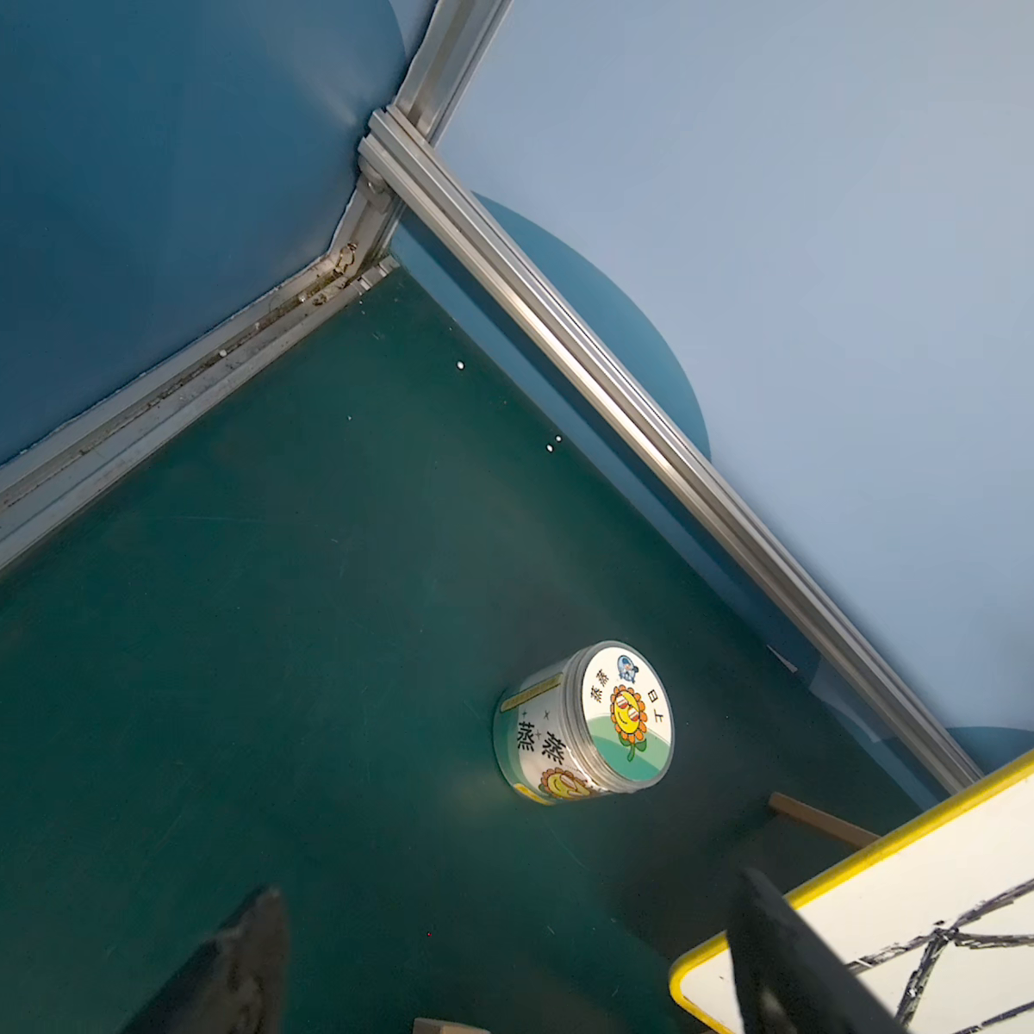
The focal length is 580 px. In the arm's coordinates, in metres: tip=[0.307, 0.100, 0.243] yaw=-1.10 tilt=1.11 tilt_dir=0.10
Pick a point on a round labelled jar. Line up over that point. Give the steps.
Round labelled jar: at (586, 723)
Going straight down, the gripper lands at: (199, 907)
Error right in the picture ≈ 0.162 m
Error up in the picture ≈ 0.082 m
Picture right, in the arm's axes = (cos(yaw), sin(yaw)) = (cos(-1.10), sin(-1.10)) = (0.454, -0.891)
Picture up, in the arm's axes = (-sin(yaw), cos(yaw)) = (0.891, 0.454)
Move = error right × picture right + error up × picture up = 0.162 × (0.454, -0.891) + 0.082 × (0.891, 0.454) = (0.147, -0.107) m
New position = tip + move = (0.307, 0.100) + (0.147, -0.107) = (0.454, -0.007) m
Length of the move = √(0.147² + (-0.107)²) = 0.182 m
Lined up already (within 0.02 m)? 0.182 ≥ 0.02, so no
